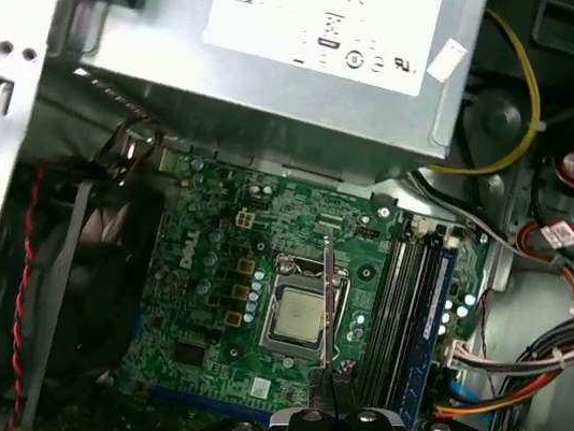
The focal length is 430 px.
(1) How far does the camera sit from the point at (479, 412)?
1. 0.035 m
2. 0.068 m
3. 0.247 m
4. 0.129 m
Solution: 3
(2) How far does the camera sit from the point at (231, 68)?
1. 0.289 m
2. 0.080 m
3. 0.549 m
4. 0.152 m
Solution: 4
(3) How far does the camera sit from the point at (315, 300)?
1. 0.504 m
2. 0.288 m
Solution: 2
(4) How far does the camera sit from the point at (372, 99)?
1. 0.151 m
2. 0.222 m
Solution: 1
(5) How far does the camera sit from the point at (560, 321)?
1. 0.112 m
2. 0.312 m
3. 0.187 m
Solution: 2
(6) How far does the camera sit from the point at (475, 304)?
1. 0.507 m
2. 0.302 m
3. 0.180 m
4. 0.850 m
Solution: 2
